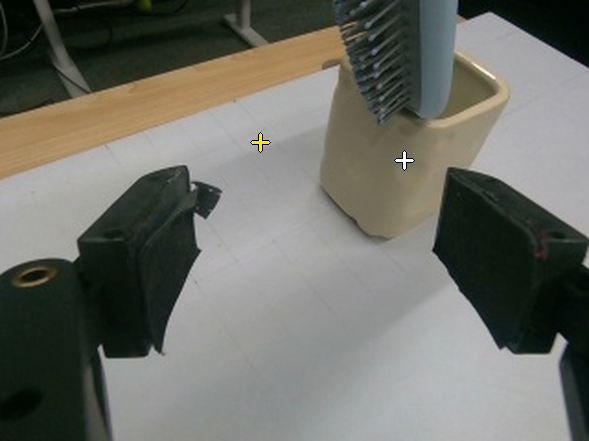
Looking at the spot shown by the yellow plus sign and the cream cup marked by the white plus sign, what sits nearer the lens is the cream cup marked by the white plus sign.
